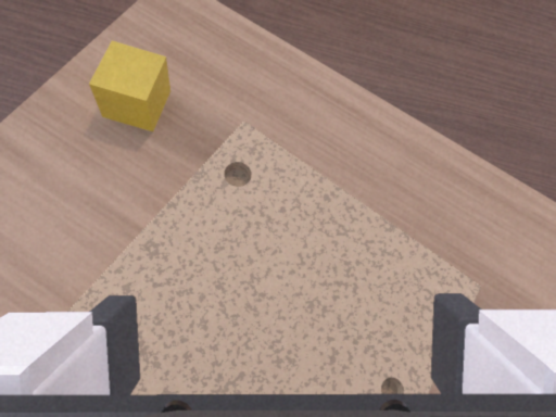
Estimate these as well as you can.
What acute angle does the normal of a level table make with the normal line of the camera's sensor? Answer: 23°
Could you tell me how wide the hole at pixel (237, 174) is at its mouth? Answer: 0.5 inches
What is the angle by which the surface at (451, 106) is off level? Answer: 0°
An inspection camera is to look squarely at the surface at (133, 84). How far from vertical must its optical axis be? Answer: 0°
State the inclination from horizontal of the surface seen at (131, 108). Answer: 90°
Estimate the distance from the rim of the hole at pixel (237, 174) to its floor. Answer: 0.3 inches
